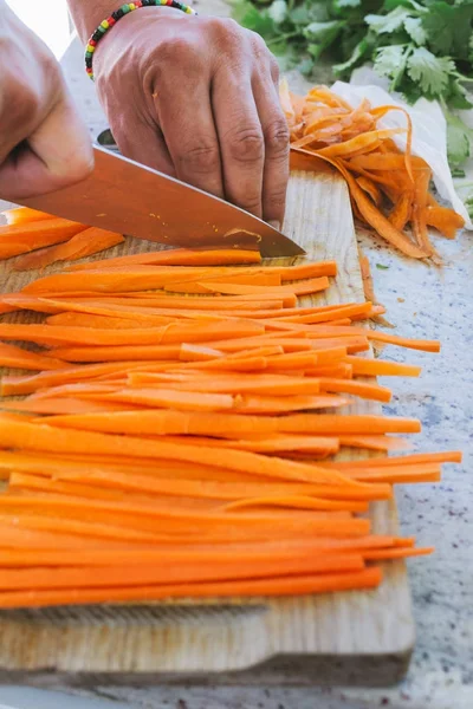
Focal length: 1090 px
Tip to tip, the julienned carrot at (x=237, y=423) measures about 6 inches.
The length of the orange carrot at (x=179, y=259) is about 4 inches.
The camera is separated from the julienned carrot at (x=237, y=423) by 19 inches.
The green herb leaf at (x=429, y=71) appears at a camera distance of 28 inches.
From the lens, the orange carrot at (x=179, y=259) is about 23 inches away.
